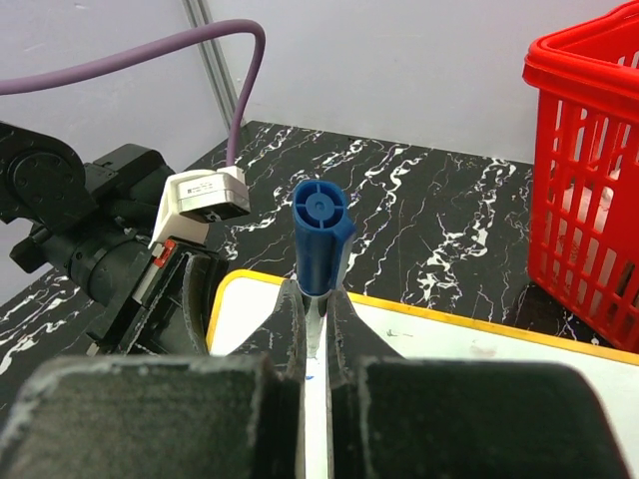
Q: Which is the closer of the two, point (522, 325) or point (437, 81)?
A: point (522, 325)
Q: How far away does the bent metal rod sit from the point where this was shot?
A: bent metal rod not found
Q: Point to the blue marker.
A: (319, 235)
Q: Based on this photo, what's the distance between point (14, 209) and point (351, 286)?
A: 32.0 centimeters
